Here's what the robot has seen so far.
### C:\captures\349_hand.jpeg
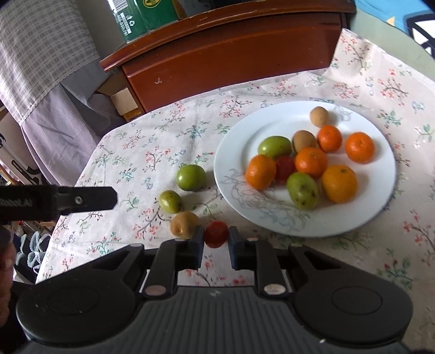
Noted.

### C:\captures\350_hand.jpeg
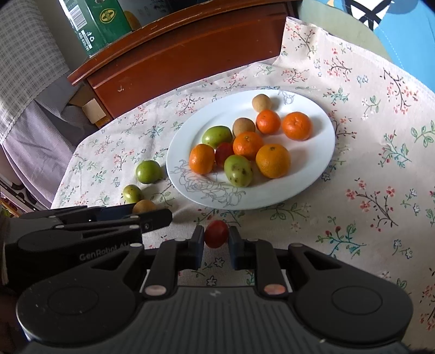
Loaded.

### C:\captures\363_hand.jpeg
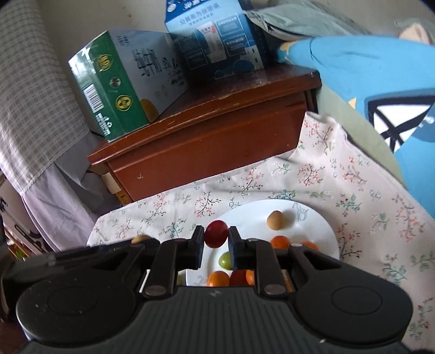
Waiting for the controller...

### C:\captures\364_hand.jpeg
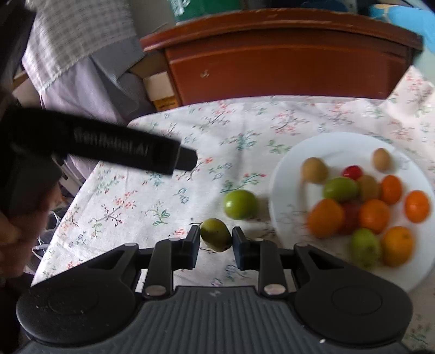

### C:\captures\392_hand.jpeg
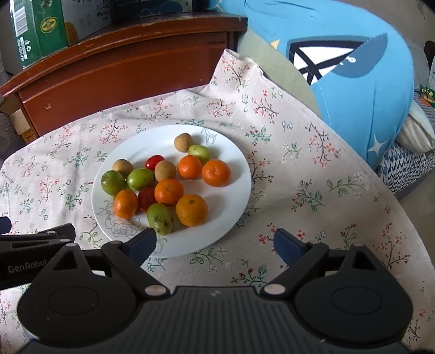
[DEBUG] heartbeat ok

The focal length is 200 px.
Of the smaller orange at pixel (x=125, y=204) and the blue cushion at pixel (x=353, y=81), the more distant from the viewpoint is the smaller orange.
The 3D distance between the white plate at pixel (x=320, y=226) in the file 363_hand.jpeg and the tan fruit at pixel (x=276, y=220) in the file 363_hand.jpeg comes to 6.4 centimeters.
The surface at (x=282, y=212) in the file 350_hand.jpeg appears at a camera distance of 17.4 centimeters.
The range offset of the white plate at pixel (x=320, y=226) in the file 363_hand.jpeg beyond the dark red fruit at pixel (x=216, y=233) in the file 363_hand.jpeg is 10.8 centimeters.
